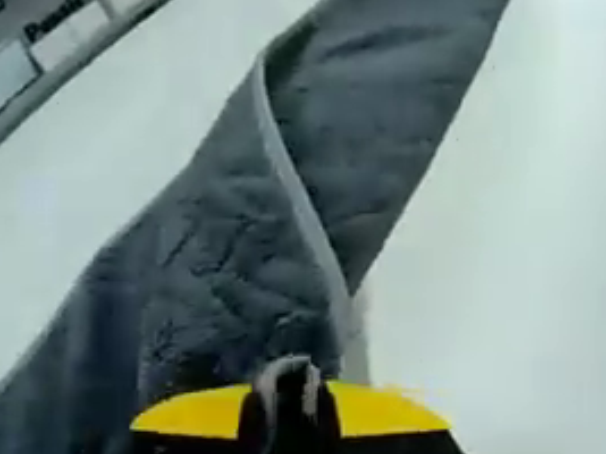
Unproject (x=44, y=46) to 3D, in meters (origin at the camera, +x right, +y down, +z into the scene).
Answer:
(-1.294, -0.875, 2.033)

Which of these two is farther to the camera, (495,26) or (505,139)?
(495,26)

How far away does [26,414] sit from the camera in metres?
0.206

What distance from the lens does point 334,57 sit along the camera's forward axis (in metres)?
0.337

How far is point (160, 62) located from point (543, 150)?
57.0cm

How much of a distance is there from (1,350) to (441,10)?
1.281 ft

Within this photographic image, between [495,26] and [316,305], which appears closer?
[316,305]

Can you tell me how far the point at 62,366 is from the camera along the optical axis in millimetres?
222

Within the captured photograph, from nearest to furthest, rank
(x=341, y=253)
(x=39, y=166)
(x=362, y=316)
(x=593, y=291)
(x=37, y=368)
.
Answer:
(x=593, y=291) → (x=362, y=316) → (x=341, y=253) → (x=37, y=368) → (x=39, y=166)

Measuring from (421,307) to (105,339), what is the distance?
155 millimetres

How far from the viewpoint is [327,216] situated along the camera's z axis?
0.718 ft

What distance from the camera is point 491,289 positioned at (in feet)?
0.506

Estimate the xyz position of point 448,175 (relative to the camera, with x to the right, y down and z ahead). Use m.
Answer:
(0.063, -0.021, 0.202)

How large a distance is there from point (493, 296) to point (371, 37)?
9.52 inches

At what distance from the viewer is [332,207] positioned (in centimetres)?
22.3

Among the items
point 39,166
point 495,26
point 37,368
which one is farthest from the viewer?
point 39,166

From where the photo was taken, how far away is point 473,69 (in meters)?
0.247

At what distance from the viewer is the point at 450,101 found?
0.774 feet

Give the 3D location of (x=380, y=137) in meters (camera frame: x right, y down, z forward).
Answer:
(0.040, -0.046, 0.243)

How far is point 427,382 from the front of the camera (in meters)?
0.142

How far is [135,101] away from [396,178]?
420 millimetres

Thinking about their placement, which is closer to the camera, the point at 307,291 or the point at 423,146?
the point at 307,291

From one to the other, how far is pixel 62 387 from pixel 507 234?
0.698 feet
